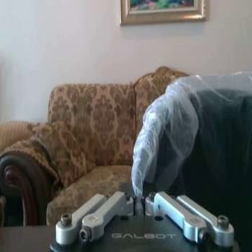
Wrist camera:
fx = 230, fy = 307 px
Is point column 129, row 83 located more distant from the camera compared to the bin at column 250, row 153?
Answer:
yes
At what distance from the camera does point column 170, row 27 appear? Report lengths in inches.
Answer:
about 87.6 inches
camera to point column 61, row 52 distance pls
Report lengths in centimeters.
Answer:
about 227.1 centimeters
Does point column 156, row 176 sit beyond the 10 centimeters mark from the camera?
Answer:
yes
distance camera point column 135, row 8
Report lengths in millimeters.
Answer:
about 2217 millimeters
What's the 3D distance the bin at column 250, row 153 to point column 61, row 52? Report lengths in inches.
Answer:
about 87.8 inches
